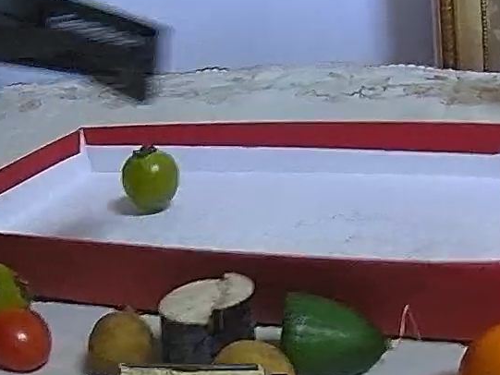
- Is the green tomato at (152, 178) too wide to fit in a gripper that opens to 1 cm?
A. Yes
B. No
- A. Yes
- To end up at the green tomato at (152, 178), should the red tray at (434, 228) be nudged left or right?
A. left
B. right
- A. left
